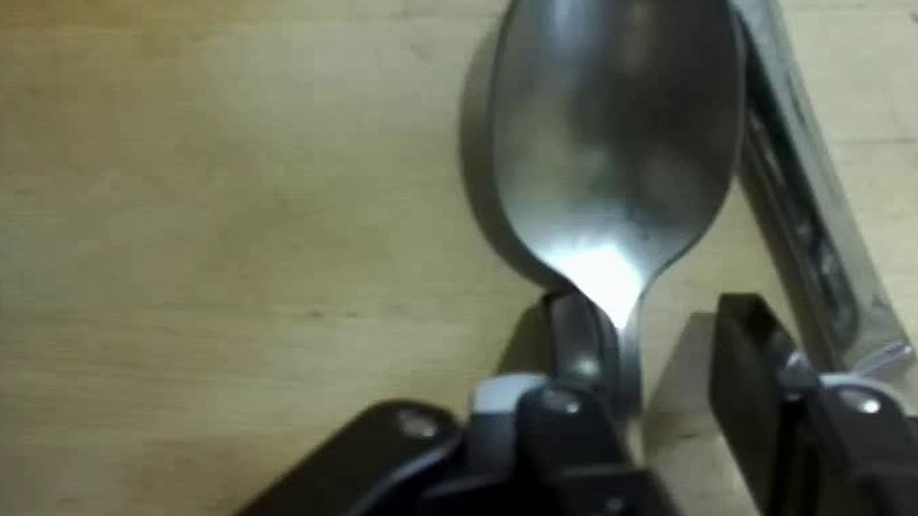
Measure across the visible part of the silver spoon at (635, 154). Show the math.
True size ≈ 3.9 cm
Endpoints: (489, 127), (732, 173)
Size in pixels = √((732 - 489)² + (173 - 127)²) = 247 px
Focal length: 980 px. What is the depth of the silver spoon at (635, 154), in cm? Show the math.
Distance from the camera = focal length × true size / size in pixels = 980 × 3.9 / 247 = 15.5 cm
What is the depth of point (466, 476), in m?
0.12
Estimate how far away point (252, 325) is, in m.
0.17
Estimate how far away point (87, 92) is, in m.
0.16
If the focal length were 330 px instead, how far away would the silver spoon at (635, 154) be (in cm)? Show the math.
Distance from the camera = focal length × true size / size in pixels = 330 × 3.9 / 247 = 5.2 cm
